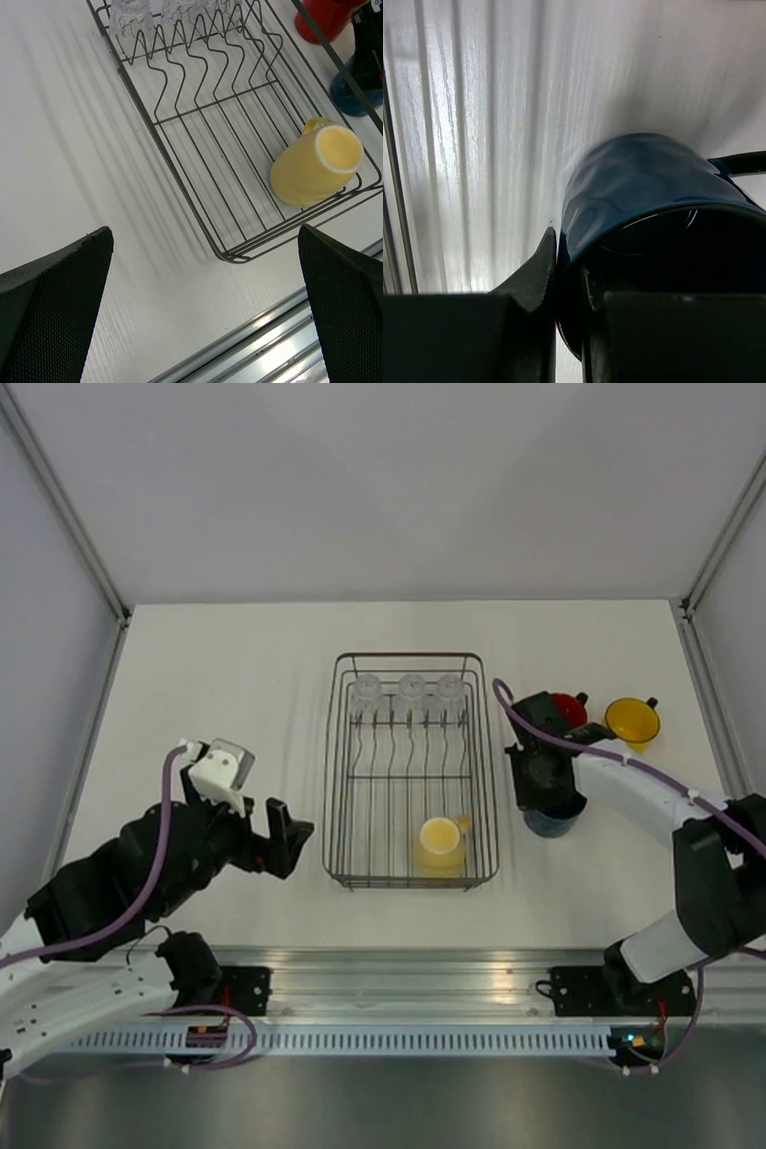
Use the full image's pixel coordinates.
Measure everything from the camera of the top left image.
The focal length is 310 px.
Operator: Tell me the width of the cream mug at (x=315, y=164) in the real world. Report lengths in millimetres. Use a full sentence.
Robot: The true width of the cream mug at (x=315, y=164) is 77mm.
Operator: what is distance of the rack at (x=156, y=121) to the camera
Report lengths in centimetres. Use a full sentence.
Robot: The distance from the camera to the rack at (x=156, y=121) is 43.7cm.
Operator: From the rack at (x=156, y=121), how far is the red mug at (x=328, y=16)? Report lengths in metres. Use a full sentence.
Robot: The direct distance between the rack at (x=156, y=121) and the red mug at (x=328, y=16) works out to 0.316m.
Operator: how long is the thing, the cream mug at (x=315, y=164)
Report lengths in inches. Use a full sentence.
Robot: Along its longest axis, the cream mug at (x=315, y=164) measures 4.7in.
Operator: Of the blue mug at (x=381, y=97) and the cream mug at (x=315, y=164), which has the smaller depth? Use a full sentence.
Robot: Between the blue mug at (x=381, y=97) and the cream mug at (x=315, y=164), the lens is nearest to the cream mug.
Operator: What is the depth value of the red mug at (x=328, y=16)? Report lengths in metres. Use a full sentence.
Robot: The z-distance from the camera to the red mug at (x=328, y=16) is 0.481m.
